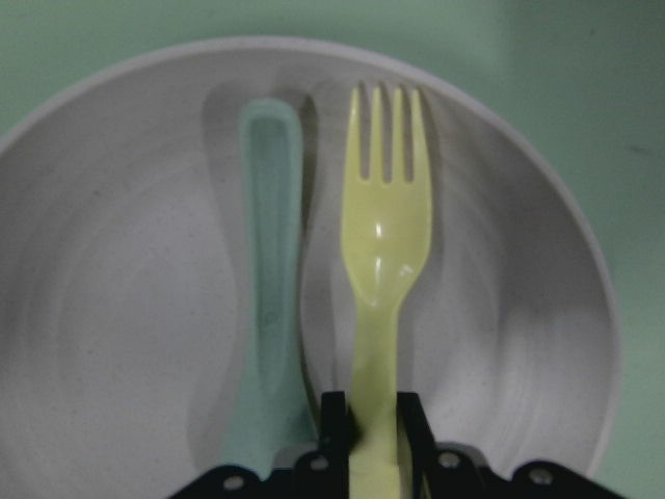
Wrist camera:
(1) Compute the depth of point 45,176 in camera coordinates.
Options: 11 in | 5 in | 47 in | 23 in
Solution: 5 in
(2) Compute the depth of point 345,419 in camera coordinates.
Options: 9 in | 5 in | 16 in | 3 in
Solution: 5 in
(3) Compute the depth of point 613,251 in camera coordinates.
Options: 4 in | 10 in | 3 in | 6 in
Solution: 6 in
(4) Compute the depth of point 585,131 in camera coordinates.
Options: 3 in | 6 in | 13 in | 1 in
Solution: 6 in
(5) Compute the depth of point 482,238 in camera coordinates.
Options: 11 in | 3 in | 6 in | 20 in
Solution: 6 in
